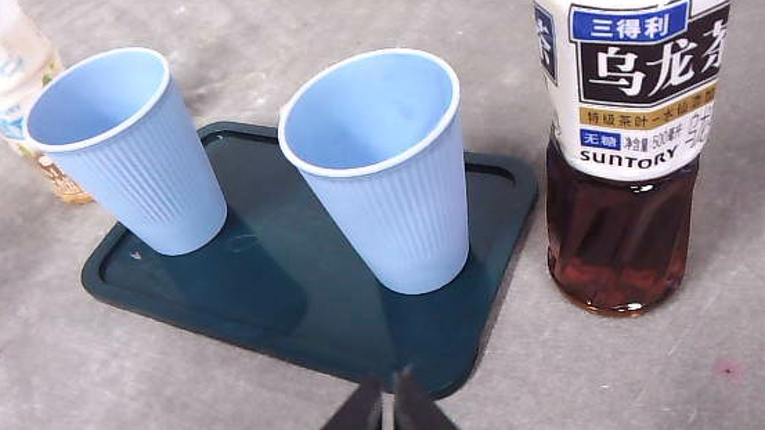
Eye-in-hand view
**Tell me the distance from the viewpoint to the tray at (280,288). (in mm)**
Around 364 millimetres.

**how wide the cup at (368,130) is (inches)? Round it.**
I'd say 3 inches.

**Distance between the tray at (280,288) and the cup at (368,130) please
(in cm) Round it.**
Roughly 11 centimetres in a straight line.

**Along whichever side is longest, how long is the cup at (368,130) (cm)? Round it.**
Estimated 12 centimetres.

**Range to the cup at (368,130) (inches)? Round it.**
Its depth is about 13 inches.

